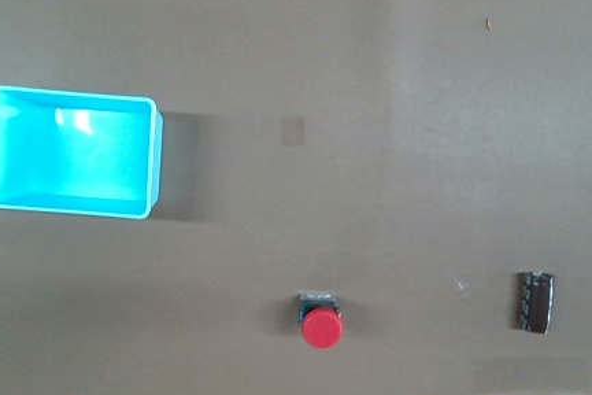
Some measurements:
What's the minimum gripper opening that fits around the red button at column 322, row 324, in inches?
1.5 inches
